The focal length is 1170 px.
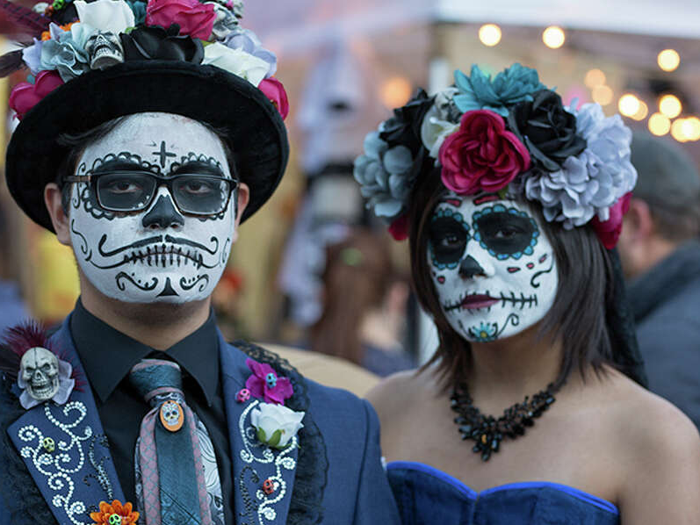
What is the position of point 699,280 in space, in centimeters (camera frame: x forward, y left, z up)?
(327, -96, -5)

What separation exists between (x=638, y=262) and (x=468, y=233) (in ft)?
3.75

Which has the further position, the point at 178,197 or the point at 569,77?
the point at 569,77

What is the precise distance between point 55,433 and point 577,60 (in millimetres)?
3573

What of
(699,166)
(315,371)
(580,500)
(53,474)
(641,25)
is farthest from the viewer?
(699,166)

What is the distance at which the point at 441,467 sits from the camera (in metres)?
2.43

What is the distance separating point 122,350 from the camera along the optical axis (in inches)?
78.3

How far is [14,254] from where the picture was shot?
4.78 metres

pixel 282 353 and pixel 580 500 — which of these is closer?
pixel 580 500

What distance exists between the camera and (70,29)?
202 cm

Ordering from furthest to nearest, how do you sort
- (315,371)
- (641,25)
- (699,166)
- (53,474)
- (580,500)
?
1. (699,166)
2. (641,25)
3. (315,371)
4. (580,500)
5. (53,474)

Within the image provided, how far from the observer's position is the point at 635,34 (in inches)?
185

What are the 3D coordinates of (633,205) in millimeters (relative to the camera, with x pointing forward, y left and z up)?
(3337, -793, 158)

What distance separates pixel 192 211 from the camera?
1.98 meters

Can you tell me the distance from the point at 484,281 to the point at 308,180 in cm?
385

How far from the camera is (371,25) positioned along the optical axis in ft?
15.5

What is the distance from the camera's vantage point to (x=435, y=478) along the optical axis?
7.81 ft

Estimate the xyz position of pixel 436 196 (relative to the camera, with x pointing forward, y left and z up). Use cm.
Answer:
(243, -18, 14)

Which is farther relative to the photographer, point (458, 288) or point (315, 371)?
point (315, 371)

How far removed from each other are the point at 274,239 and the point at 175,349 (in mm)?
5500

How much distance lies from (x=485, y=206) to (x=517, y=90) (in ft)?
0.83

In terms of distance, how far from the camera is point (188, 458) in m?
1.93

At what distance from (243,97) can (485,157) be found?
538mm
